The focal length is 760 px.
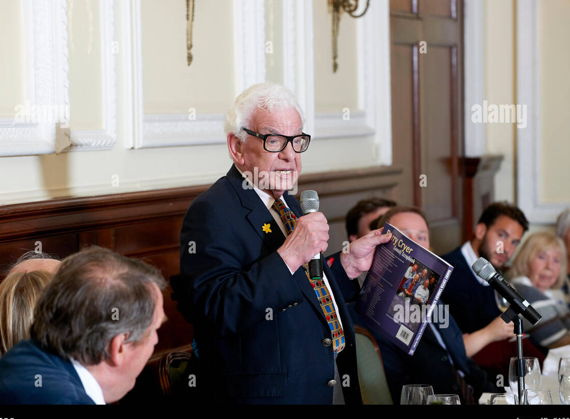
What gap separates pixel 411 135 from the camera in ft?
18.4

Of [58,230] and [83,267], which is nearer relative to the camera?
[83,267]

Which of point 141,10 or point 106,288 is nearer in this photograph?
point 106,288

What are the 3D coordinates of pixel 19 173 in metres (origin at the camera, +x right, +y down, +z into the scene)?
(-0.96, -0.13, 2.73)

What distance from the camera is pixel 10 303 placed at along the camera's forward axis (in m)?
1.83

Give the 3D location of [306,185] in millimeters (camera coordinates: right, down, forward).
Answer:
(119, -130, 4194)

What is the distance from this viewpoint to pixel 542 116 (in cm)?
630

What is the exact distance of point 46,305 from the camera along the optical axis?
1.52m

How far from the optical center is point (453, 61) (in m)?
6.17

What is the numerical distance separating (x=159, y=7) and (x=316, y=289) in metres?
1.75

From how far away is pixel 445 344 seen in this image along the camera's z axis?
10.2 feet

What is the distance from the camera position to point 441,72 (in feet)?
19.7

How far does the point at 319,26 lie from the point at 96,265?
3272 mm

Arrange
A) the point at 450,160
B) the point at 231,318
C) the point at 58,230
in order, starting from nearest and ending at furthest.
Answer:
the point at 231,318, the point at 58,230, the point at 450,160

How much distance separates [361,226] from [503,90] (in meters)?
3.32

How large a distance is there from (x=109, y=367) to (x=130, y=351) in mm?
55

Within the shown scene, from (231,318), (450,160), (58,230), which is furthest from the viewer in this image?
(450,160)

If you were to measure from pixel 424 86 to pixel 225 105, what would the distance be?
95.5 inches

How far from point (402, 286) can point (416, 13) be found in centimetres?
379

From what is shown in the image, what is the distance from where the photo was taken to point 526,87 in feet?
20.6

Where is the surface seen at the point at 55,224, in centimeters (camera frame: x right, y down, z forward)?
(-85, 6, 281)

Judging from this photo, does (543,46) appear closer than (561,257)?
No

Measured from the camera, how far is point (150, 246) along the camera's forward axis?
3.27m
